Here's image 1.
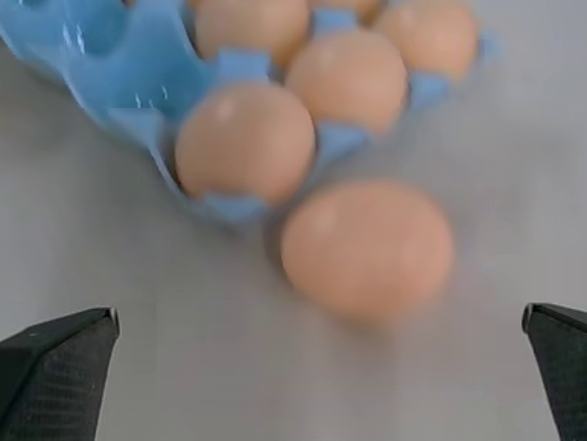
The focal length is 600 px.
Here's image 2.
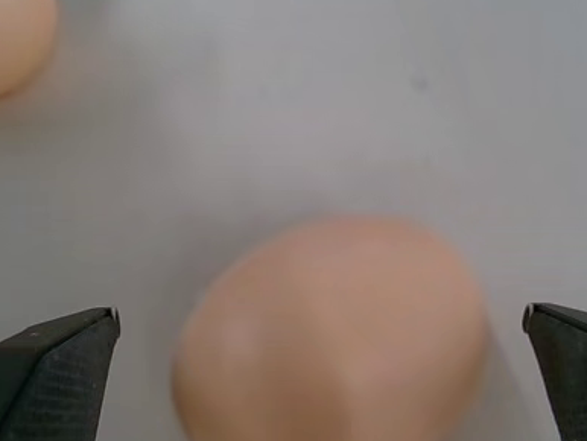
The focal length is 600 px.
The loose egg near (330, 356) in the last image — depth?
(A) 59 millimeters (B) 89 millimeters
(B)
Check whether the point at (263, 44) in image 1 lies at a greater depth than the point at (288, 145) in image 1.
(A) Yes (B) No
(A)
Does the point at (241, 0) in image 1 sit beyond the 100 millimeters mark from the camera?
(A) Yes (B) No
(A)
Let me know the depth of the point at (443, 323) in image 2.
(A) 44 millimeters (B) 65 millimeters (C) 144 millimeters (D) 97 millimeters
(D)
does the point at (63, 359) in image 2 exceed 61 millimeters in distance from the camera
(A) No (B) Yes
(B)
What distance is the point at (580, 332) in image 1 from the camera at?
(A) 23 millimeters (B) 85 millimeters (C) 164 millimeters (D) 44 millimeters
(B)
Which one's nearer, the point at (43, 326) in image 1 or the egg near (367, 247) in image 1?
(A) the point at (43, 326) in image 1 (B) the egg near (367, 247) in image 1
(A)
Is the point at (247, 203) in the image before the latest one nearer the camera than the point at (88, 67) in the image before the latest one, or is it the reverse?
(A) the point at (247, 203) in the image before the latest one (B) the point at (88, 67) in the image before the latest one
(A)
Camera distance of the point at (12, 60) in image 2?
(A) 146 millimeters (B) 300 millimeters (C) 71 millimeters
(A)
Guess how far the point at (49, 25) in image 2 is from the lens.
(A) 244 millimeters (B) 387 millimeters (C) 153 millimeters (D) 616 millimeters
(C)
